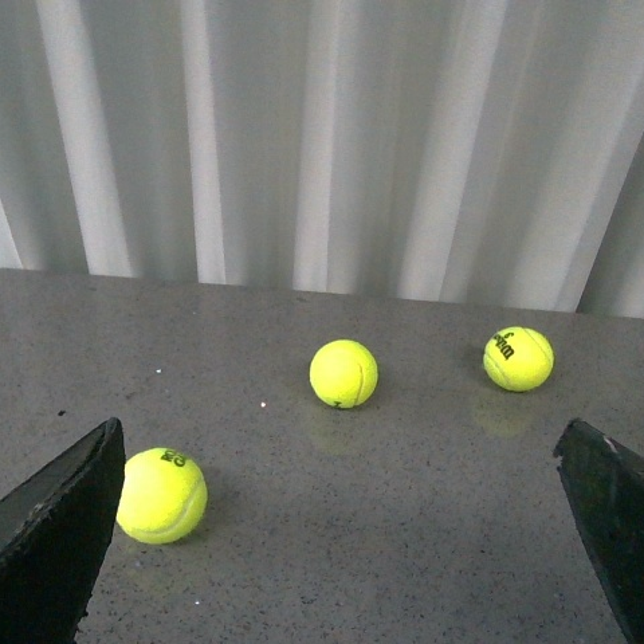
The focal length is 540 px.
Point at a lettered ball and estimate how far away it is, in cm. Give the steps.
Location: (518, 354)
Edge pixels: (483, 359), (553, 359)
Span in pixels = 553 - 483 = 70 px
Physical span ≈ 6.7 cm
Depth = focal length · physical span / span in pixels = 540 · 6.7 / 70 = 51.7 cm
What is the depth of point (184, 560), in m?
0.378
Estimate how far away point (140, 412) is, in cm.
50.8
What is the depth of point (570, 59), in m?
0.574
